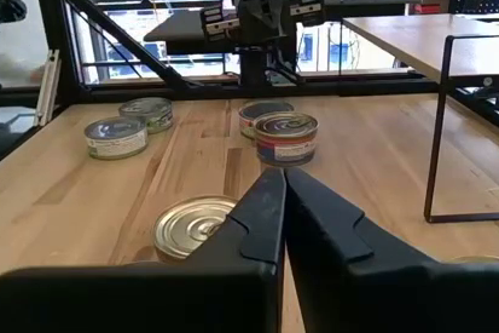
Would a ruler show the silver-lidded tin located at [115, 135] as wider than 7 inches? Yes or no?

no

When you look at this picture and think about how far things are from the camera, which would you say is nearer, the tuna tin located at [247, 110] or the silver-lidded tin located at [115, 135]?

the silver-lidded tin

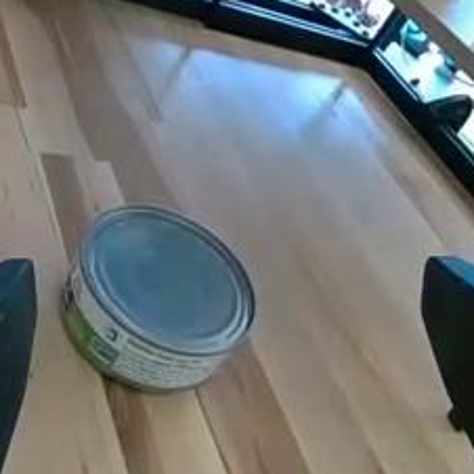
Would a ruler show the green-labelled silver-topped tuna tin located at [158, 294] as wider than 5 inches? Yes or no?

no

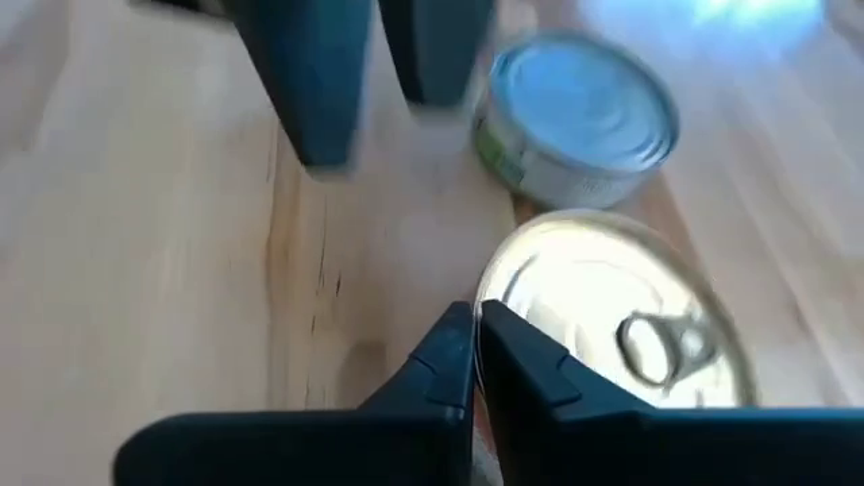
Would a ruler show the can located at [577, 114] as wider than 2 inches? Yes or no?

yes

